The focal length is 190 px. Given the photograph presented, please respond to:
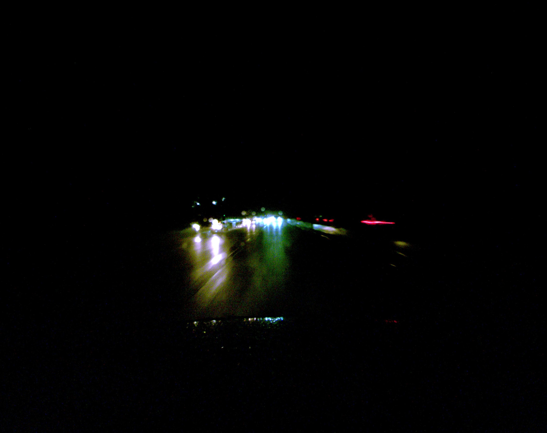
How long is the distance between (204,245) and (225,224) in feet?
39.3

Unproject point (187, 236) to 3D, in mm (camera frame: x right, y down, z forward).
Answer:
(-8483, 1748, 18822)

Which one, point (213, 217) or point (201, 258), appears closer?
point (201, 258)

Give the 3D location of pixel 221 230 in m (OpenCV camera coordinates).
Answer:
(-6.09, 1.35, 21.90)

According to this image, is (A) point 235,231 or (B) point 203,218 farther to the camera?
(A) point 235,231

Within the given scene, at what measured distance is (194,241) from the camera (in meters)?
14.4

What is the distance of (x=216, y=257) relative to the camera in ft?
27.4

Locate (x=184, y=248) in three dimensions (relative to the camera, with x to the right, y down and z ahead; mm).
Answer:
(-5332, 1749, 11344)

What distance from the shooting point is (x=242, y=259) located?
7.79 meters

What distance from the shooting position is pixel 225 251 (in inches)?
380

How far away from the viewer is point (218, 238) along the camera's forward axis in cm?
1613

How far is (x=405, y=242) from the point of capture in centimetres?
606

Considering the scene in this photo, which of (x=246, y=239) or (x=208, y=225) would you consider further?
(x=208, y=225)

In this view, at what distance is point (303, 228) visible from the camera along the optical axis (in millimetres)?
24158

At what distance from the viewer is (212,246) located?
37.9 ft

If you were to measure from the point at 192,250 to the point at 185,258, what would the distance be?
190 cm

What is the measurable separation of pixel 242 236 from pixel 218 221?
17.9 feet

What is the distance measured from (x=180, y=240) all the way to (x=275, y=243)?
8368 millimetres

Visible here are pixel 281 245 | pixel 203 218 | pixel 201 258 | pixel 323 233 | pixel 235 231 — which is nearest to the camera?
pixel 201 258

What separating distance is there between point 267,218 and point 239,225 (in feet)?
155

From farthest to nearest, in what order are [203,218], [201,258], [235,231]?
1. [235,231]
2. [203,218]
3. [201,258]

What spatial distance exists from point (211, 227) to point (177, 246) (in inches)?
337

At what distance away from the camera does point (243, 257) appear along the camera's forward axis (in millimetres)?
8096
